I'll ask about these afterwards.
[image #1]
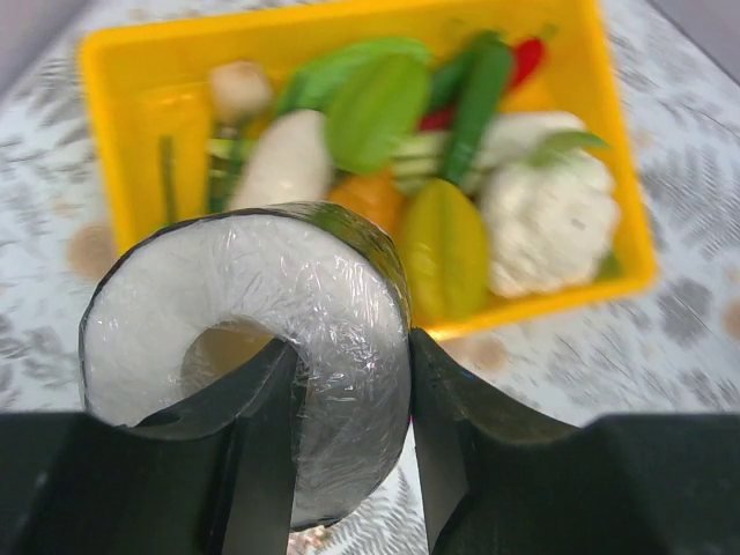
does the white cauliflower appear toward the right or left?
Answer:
right
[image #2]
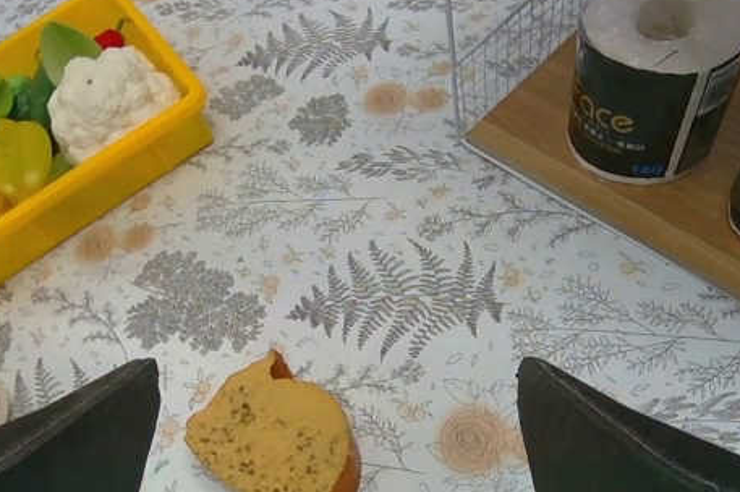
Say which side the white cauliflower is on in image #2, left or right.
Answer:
left
